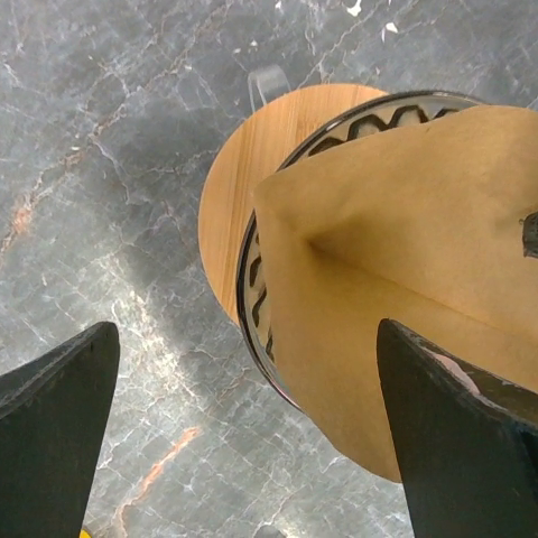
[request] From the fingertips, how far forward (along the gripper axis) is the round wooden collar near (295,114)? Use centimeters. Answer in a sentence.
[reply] Measured along the approach axis, the fingertips are short of the round wooden collar near (295,114) by 9.5 cm.
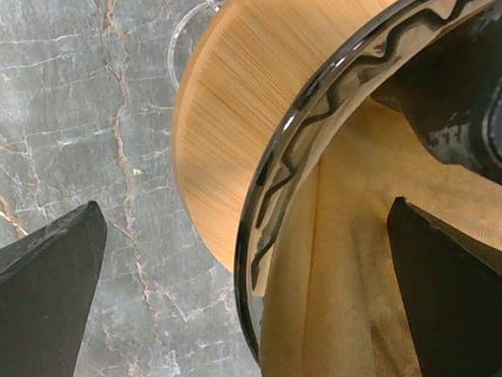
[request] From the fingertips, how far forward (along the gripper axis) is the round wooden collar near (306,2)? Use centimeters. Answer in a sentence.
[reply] Measured along the approach axis, the fingertips are short of the round wooden collar near (306,2) by 3.7 cm.
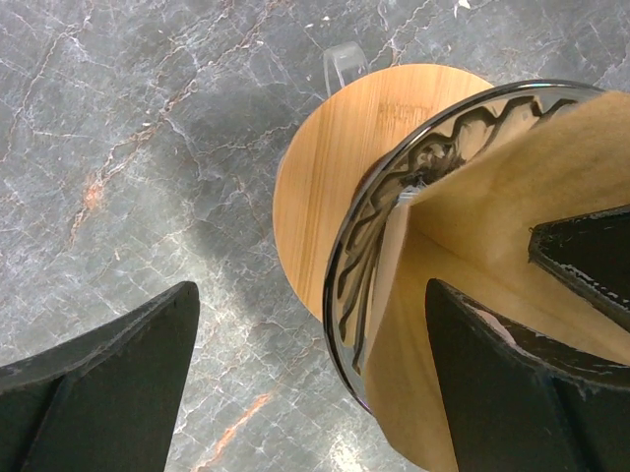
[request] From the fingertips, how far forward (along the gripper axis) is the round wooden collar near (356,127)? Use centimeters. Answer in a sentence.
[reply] Measured along the approach axis, the fingertips are short of the round wooden collar near (356,127) by 5.8 cm.
